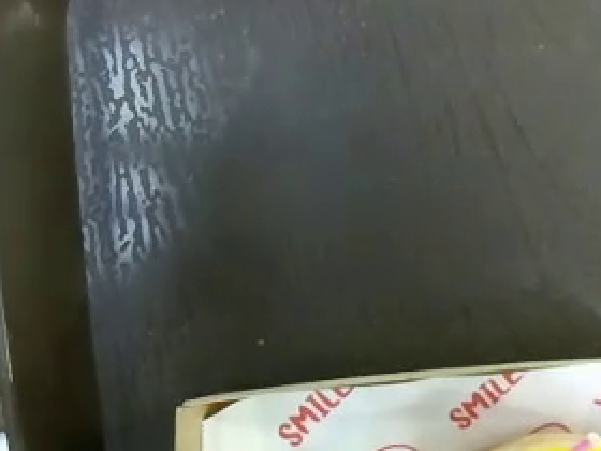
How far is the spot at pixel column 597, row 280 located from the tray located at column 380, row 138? 7.4 centimetres
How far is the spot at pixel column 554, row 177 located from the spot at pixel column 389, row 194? 4.7 centimetres
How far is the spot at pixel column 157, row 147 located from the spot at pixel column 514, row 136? 9.0 centimetres
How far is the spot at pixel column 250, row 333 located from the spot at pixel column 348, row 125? 5.6 centimetres
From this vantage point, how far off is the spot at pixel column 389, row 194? 19.1 centimetres
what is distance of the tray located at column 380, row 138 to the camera 19.0 centimetres
